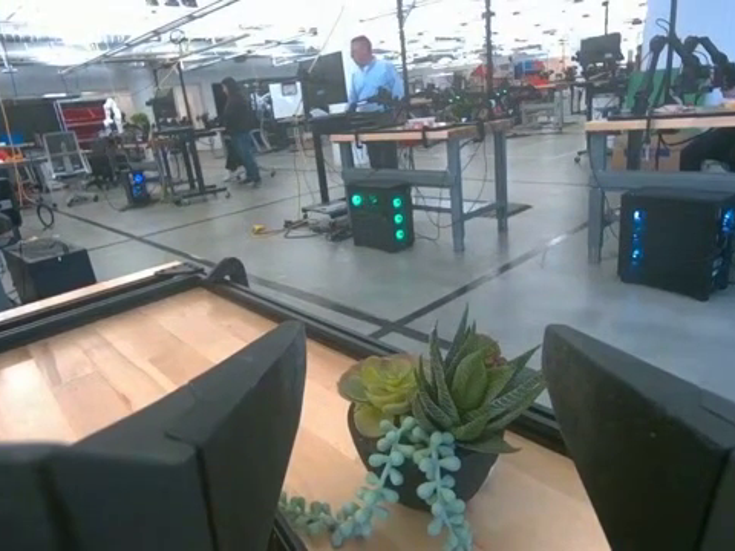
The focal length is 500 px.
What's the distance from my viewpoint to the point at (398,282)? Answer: roughly 2995 mm
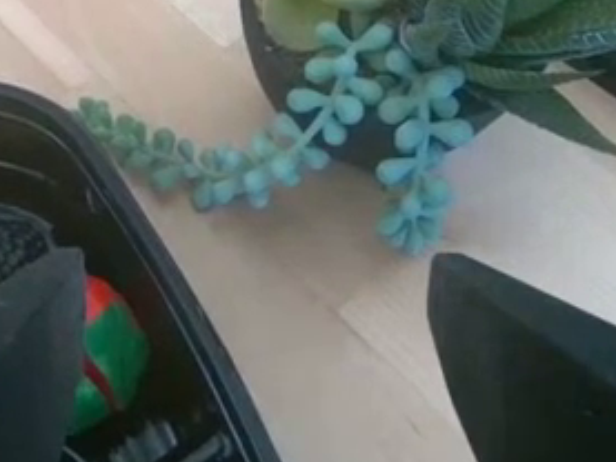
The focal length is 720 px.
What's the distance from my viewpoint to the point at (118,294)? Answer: roughly 204 mm
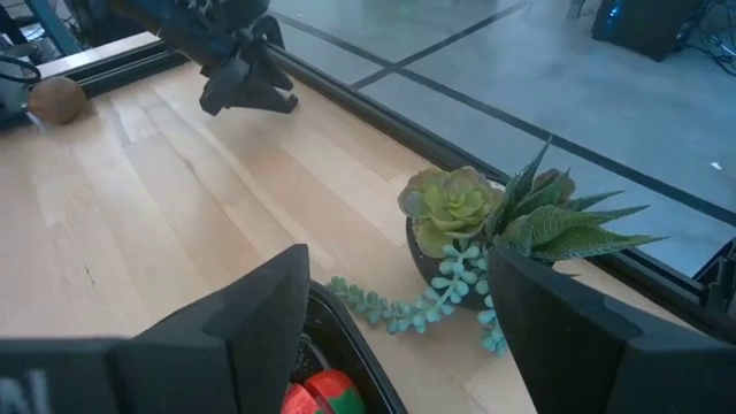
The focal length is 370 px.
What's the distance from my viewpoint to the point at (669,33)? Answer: roughly 1974 mm
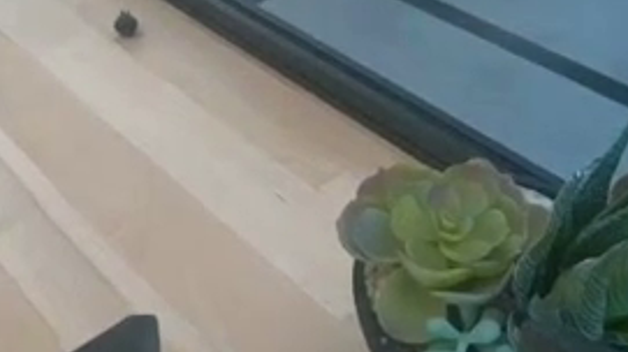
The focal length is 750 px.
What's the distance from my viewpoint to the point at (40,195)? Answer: roughly 378 mm
